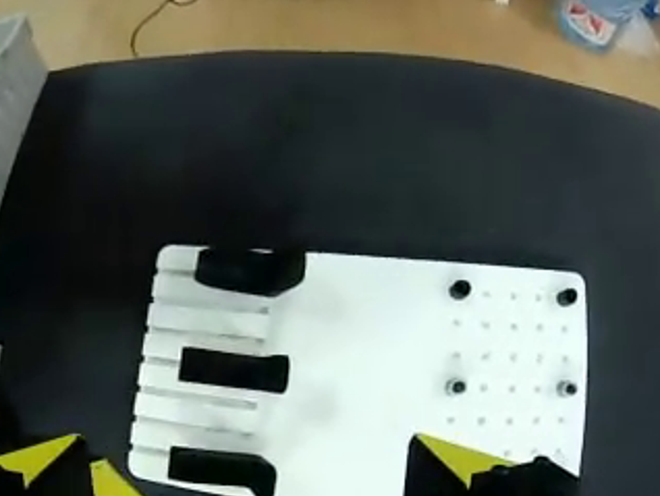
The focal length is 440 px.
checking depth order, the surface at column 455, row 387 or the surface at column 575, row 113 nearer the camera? the surface at column 455, row 387
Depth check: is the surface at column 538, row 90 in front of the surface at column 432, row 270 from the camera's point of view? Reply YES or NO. NO
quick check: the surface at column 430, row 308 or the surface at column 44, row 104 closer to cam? Looks like the surface at column 430, row 308.
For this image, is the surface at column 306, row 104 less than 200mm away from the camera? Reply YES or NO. NO
